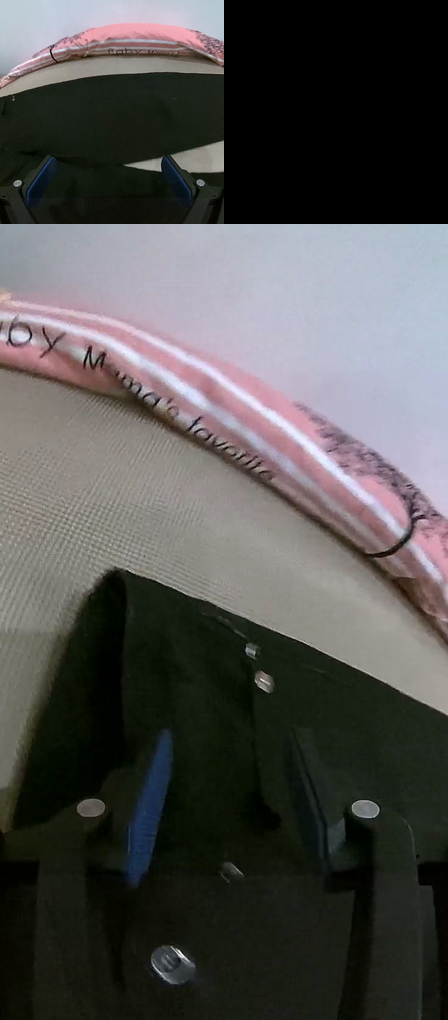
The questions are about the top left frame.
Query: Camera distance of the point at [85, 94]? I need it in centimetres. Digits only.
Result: 26.4
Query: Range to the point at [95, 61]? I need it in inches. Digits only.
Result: 14.0
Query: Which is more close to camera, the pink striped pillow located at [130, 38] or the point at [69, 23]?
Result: pink striped pillow located at [130, 38]
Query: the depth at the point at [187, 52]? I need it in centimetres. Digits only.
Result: 29.3
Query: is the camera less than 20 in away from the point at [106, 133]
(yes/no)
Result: Yes
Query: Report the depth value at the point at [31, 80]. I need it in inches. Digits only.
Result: 14.7
